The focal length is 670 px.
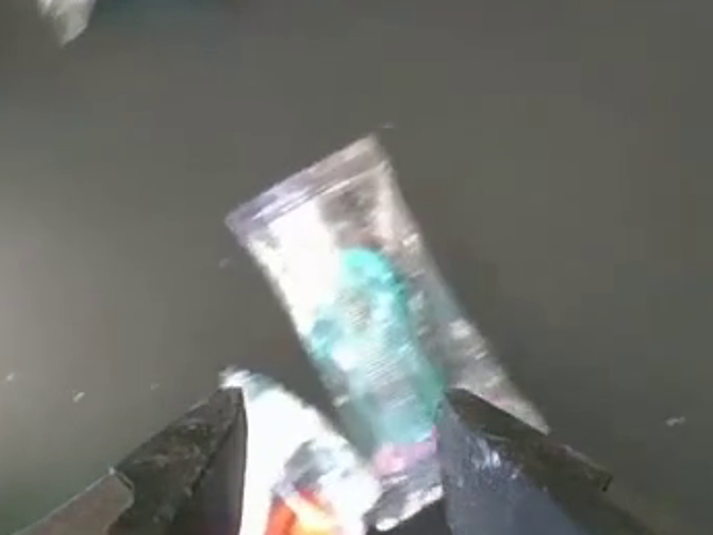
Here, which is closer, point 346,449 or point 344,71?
point 346,449

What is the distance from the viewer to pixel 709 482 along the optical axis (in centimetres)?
13.1

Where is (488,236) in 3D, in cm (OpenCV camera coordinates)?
(2.9, -0.7, 15.2)

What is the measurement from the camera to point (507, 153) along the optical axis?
15.6 centimetres

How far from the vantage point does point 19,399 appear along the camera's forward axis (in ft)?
0.556

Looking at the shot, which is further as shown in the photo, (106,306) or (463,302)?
(106,306)

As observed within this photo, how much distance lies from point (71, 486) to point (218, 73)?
0.114m

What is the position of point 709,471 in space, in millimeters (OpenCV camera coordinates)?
(67, 39, 132)

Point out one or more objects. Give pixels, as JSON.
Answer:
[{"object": "small clear-wrapped candy", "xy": [356, 312]}]

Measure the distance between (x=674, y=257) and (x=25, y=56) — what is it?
0.184 meters

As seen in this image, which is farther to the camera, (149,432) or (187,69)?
(187,69)

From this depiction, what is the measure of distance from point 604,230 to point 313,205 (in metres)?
0.065

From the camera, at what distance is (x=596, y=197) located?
0.491ft

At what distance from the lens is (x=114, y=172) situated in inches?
7.07

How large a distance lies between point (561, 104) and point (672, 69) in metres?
0.023

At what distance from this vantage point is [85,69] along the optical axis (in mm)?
190

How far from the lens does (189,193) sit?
0.172 m

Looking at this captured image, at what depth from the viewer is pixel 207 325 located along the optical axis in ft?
0.533
